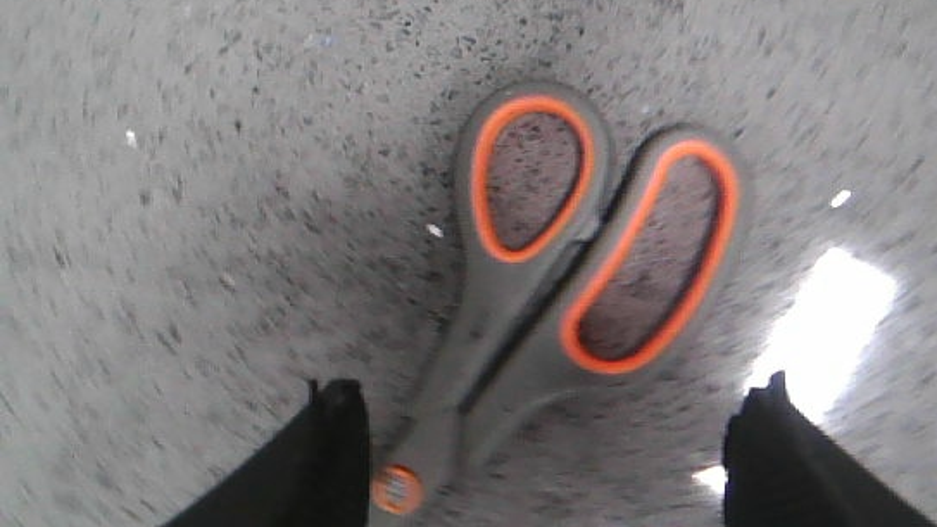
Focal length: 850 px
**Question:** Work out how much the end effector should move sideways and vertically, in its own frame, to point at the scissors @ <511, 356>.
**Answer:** 0.9 centimeters left, 4.0 centimeters down.

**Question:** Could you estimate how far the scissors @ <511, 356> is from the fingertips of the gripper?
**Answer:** Approximately 9.9 centimeters.

